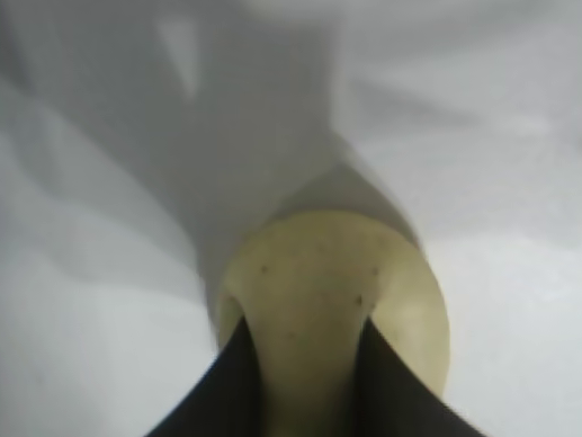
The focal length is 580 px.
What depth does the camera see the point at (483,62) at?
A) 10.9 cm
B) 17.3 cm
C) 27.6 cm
A) 10.9 cm
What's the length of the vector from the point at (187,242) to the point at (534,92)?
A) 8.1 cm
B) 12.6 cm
A) 8.1 cm
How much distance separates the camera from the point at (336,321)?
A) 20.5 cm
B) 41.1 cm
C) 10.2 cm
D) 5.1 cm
C) 10.2 cm
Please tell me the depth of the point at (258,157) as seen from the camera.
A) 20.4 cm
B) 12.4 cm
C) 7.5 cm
B) 12.4 cm
